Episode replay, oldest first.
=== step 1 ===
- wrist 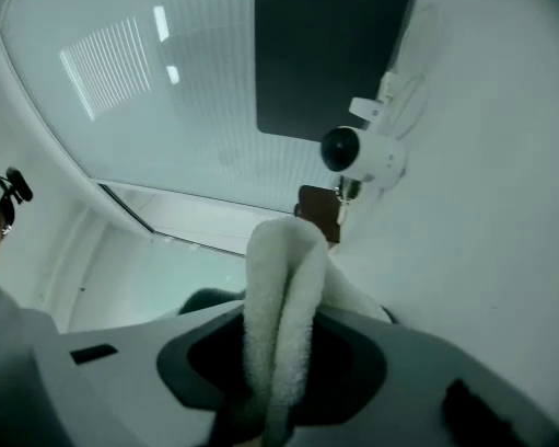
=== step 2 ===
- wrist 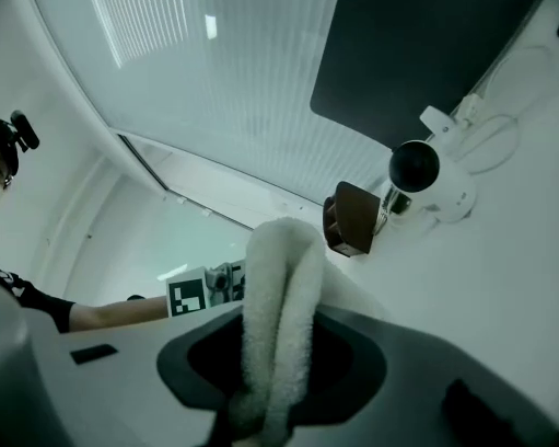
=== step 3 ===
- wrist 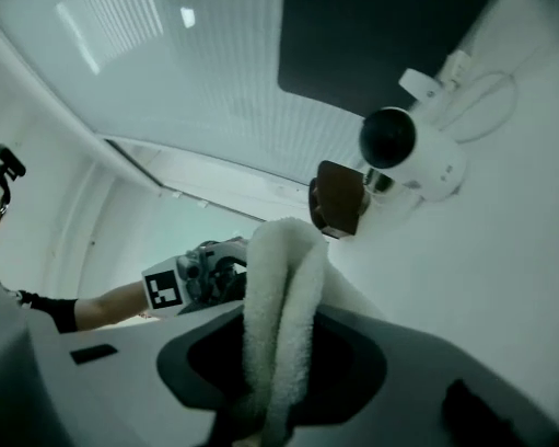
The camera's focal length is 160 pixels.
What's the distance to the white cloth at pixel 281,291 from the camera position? About 8.6cm
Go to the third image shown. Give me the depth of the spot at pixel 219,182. About 187.2cm
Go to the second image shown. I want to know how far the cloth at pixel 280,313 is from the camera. About 8.4cm
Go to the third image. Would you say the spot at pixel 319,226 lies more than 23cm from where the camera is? Yes
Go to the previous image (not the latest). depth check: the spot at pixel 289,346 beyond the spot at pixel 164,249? No
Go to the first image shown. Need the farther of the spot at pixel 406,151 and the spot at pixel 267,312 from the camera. The spot at pixel 406,151
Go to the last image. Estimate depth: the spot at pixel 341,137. About 39.7cm
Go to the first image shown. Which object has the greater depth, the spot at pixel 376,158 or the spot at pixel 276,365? The spot at pixel 376,158
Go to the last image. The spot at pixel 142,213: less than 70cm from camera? No
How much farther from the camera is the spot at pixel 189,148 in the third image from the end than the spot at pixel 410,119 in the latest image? 39.9cm
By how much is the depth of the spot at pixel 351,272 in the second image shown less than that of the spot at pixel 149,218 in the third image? 123.6cm
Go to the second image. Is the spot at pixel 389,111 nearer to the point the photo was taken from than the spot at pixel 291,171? Yes
